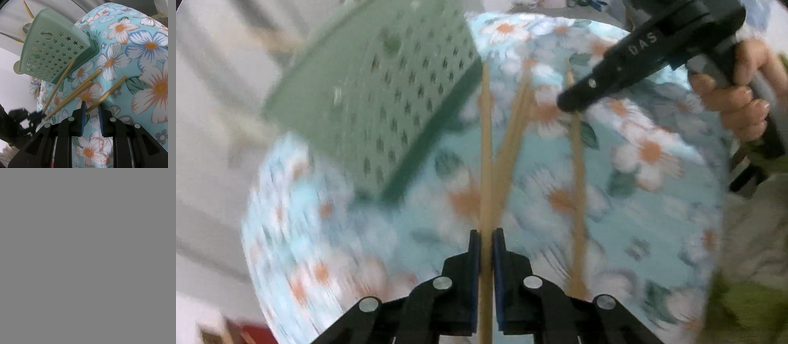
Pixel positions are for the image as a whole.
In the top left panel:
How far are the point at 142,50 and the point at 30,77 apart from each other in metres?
1.89

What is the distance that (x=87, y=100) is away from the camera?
0.15 metres

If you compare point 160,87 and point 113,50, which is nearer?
point 160,87

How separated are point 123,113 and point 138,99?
2.9cm

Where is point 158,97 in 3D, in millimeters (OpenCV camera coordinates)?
(90, 17, 63)

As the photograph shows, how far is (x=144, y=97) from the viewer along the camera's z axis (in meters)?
0.08

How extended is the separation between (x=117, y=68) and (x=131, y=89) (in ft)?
0.14

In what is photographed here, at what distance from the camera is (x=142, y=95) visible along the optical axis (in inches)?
3.18

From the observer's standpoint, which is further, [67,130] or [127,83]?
[127,83]

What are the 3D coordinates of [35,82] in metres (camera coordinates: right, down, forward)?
(-1.007, -0.044, 1.400)

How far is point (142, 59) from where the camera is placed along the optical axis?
91 millimetres

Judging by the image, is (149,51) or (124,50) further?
(124,50)

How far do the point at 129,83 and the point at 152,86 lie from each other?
0.04 meters

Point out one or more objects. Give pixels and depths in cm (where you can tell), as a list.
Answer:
- green star-perforated plastic holder [52,51]
- single chopstick [107,94]: 11.1 cm

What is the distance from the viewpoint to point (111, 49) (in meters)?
0.14

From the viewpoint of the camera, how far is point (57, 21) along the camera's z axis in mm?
95

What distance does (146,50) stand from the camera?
8.6 cm

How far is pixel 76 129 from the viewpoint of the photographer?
68 mm
